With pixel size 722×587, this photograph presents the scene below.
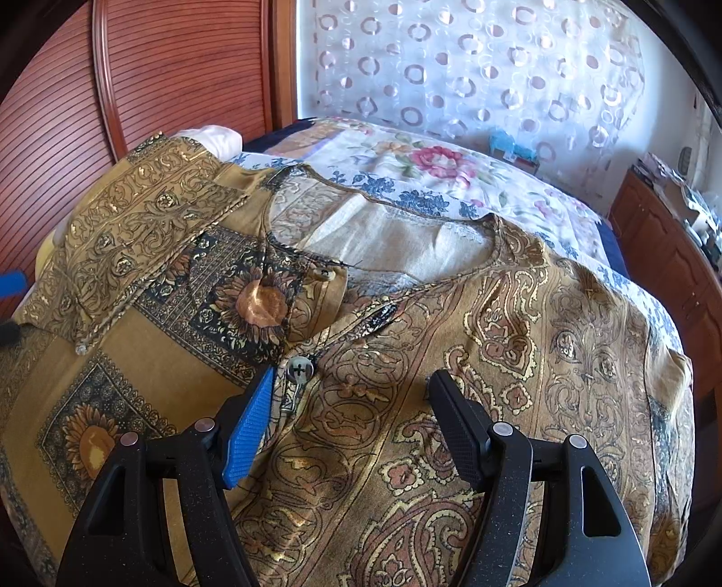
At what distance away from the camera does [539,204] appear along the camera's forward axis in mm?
788

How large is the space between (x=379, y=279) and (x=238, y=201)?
0.457 feet

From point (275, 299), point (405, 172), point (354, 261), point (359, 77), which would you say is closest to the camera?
point (275, 299)

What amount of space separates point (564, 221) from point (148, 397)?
1110 millimetres

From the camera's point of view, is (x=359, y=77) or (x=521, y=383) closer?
(x=521, y=383)

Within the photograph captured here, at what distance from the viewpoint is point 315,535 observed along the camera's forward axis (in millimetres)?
75

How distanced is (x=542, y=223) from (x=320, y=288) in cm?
86.4

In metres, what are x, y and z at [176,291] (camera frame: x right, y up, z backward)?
(-0.109, 0.005, -0.147)

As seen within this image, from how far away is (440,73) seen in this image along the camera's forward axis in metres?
1.23

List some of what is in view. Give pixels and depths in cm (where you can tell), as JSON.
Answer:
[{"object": "mustard-gold blouse", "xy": [406, 361], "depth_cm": 12.2}, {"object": "patterned curtain", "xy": [474, 68]}, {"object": "floral bedsheet", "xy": [429, 172], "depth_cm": 82.1}, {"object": "cluttered wooden dresser", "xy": [668, 235]}, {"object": "grey button", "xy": [300, 369], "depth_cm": 11.2}]

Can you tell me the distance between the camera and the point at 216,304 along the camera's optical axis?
14.1cm

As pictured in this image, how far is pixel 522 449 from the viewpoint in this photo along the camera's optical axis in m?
0.06

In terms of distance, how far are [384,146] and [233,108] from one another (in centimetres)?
59.8

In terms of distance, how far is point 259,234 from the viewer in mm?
180

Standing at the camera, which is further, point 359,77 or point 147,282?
point 359,77

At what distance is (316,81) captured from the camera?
155.6cm

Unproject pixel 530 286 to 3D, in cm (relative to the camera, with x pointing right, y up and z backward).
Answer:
(11.1, 0.8, -14.9)

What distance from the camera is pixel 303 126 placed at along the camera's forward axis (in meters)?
0.98
